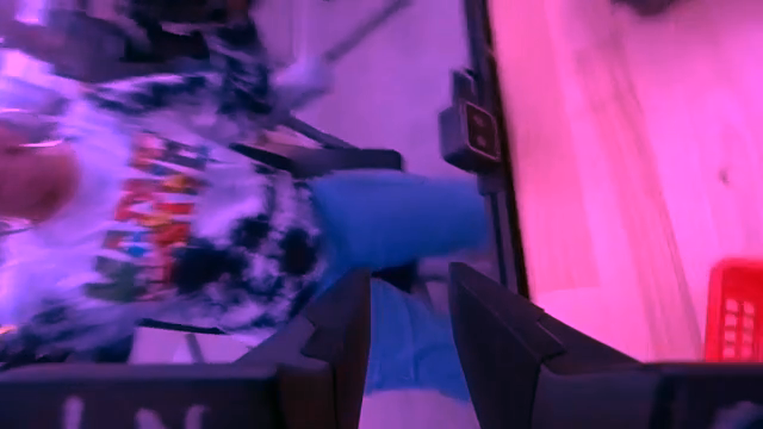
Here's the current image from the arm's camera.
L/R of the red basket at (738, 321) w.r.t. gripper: right
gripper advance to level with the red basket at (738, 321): 52 mm
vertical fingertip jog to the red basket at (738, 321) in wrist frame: 52 mm down
